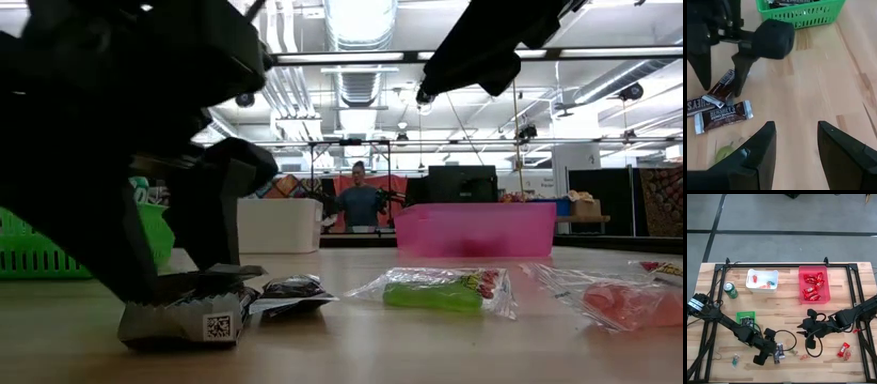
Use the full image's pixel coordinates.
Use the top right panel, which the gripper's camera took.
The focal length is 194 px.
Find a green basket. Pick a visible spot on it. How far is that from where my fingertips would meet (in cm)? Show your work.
Where the fingertips would meet: pixel (801, 131), depth ~ 10.9 cm
Green basket: pixel (801, 15), depth ~ 32.4 cm
Ahead = object depth - fingertip depth = 32.4 - 10.9 = 21.5 cm
Right of the fingertips ~ 2.1 cm
Down from the fingertips ~ -15.8 cm
Distance = sqrt(ahead**2 + right**2 + down**2) = sqrt(21.5**2 + 2.1**2 + (-15.8)**2) = 26.8 cm
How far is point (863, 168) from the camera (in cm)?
6.1
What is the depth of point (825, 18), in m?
0.34
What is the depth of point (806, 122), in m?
0.27
